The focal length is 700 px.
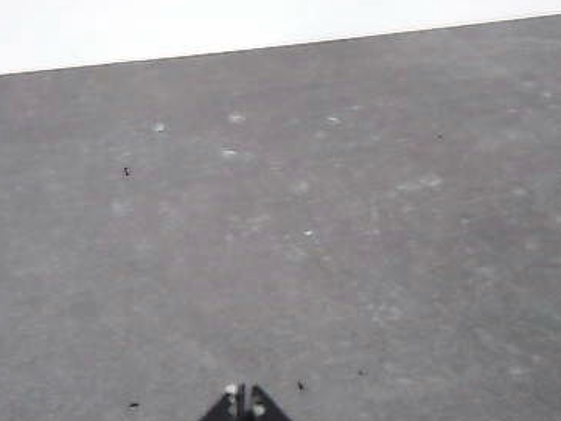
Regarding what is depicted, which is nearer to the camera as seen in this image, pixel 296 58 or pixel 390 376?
pixel 390 376

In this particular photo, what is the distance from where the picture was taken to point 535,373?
0.310m

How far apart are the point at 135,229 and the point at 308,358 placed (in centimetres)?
16.4

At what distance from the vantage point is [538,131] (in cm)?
54.8

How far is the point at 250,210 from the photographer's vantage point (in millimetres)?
455

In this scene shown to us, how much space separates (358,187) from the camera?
1.565ft

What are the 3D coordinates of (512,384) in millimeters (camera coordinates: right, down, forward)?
(99, 75, 304)

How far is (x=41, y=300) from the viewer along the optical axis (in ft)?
1.223

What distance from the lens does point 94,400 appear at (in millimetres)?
304

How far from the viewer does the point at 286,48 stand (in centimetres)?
77.0

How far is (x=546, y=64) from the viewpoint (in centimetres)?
68.3

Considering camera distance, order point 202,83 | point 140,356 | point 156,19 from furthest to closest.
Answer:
point 156,19, point 202,83, point 140,356

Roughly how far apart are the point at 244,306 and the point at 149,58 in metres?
0.462

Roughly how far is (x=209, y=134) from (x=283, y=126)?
6.1 centimetres

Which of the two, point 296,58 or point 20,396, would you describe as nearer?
point 20,396

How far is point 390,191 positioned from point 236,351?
7.34 inches

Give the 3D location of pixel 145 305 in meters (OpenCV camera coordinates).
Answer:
(-0.071, 0.050, 0.365)

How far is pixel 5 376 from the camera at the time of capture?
12.56 inches

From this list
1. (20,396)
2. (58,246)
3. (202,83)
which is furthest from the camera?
(202,83)

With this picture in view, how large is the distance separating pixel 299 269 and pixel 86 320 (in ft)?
0.388

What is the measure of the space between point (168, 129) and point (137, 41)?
0.670 feet

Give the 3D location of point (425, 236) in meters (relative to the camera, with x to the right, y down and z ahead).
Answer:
(0.084, 0.016, 0.416)
